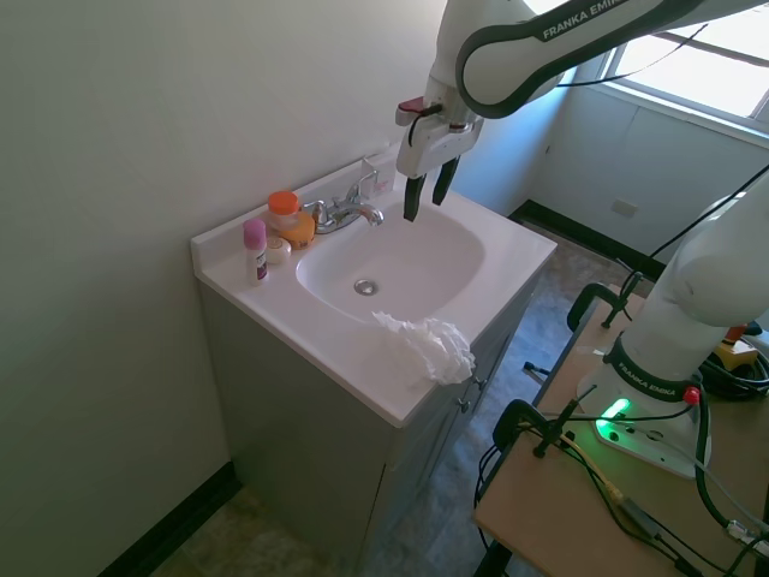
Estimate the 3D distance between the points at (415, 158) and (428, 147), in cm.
2.7
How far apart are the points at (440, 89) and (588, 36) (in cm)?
22.2
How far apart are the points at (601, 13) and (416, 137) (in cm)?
26.4
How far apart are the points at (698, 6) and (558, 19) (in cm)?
12.8
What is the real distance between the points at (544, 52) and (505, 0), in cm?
13.6
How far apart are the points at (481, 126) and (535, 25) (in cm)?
28.5
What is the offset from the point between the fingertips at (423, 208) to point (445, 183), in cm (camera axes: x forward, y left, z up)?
-0.1, -3.8, 4.4
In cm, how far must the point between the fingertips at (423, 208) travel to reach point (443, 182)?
5.8
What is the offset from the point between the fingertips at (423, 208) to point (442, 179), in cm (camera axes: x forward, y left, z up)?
-0.2, -3.3, 5.0
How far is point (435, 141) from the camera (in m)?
0.699
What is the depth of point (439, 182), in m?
0.836
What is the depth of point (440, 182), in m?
0.835
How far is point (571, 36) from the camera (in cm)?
49.6
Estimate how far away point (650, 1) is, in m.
0.459
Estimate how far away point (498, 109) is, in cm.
56.2
